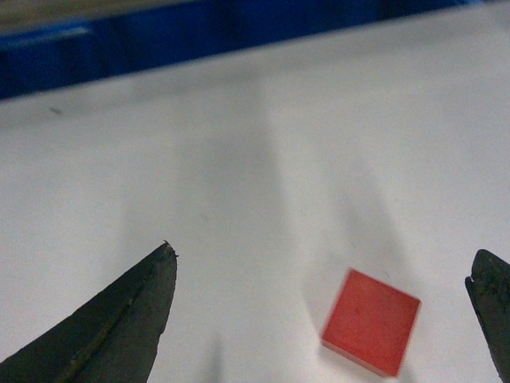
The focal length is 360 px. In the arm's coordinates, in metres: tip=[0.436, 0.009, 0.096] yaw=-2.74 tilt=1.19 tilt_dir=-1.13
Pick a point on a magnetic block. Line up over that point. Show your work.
Magnetic block: at (368, 327)
Where the gripper would land: (327, 340)
Error right in the picture ≈ 0.021 m
Error up in the picture ≈ 0.005 m
Picture right, in the arm's axes = (cos(yaw), sin(yaw)) = (cos(-2.74), sin(-2.74)) = (-0.920, -0.391)
Picture up, in the arm's axes = (-sin(yaw), cos(yaw)) = (0.391, -0.920)
Move = error right × picture right + error up × picture up = 0.021 × (-0.920, -0.391) + 0.005 × (0.391, -0.920) = (-0.017, -0.013) m
Target = tip + move = (0.436, 0.009) + (-0.017, -0.013) = (0.419, -0.004) m
Length of the move = √((-0.017)² + (-0.013)²) = 0.021 m
Lined up before the move (within 0.02 m)? 0.021 ≥ 0.02, so no
